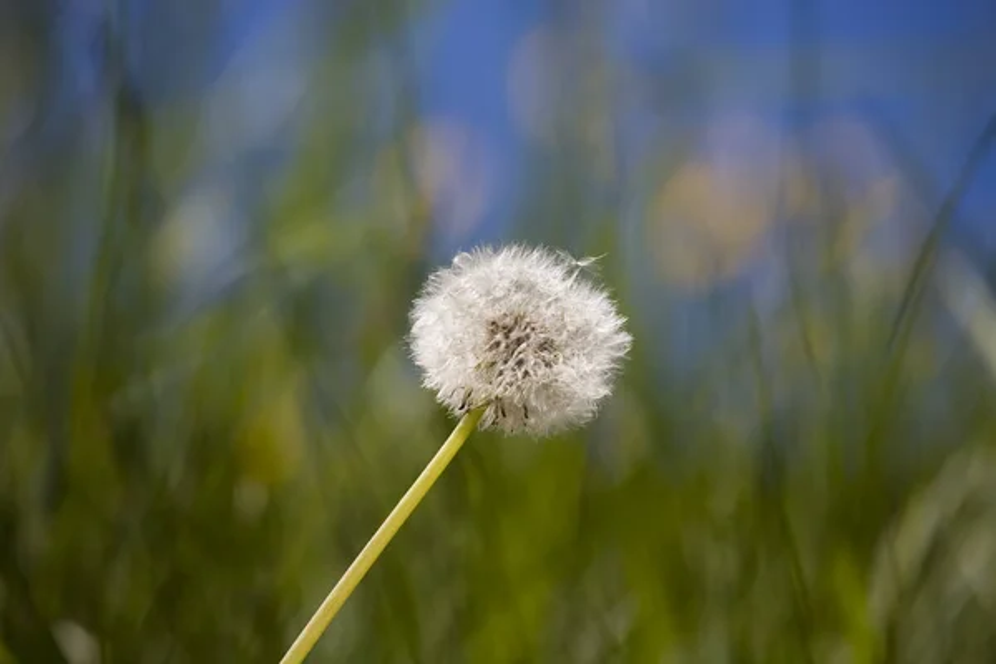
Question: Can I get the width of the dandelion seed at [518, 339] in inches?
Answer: 1.7

